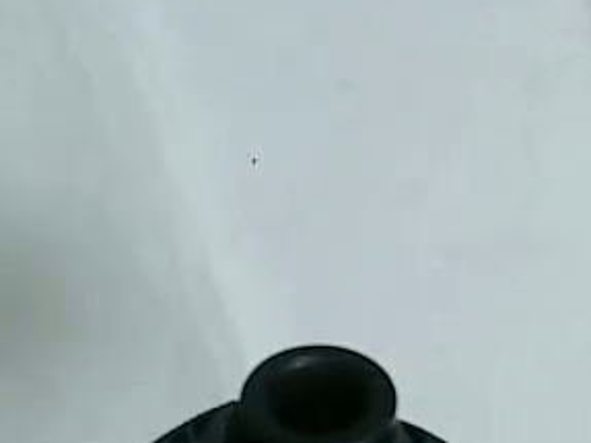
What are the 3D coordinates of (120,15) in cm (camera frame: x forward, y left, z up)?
(20.1, 3.6, 4.2)

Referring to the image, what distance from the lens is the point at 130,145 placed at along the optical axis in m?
0.202

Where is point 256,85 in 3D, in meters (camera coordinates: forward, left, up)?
(0.202, 0.008, 0.029)

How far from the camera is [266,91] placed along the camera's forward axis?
203 millimetres

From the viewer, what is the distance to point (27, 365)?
0.204 m

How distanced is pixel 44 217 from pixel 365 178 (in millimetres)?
69

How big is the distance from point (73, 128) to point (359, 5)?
6.6 centimetres

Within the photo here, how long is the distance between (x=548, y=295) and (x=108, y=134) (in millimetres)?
103

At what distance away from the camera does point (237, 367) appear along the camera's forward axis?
0.206m

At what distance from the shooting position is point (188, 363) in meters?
0.205

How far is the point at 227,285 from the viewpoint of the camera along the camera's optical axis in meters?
0.204

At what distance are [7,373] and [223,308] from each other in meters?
0.049

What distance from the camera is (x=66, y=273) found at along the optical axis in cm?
20.3

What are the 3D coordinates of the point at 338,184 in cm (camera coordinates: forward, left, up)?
(20.4, -0.9, 0.8)

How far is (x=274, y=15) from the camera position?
0.202 metres

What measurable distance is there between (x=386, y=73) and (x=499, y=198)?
3.7 cm

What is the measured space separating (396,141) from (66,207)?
72 mm

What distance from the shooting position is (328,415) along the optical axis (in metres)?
0.133
